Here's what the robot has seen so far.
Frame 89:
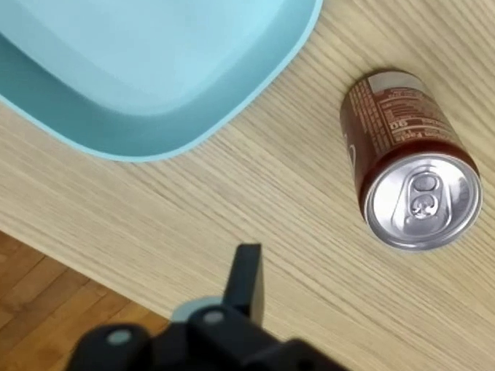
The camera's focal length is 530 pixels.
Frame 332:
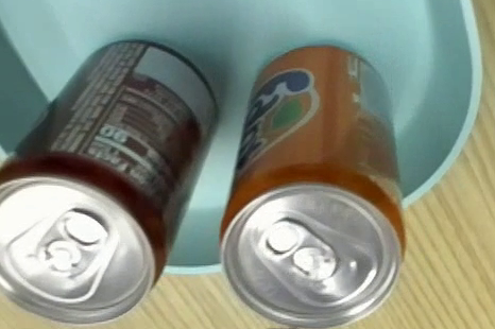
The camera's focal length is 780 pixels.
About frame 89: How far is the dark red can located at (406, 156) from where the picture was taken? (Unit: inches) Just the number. 9
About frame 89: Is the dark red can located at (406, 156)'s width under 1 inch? No
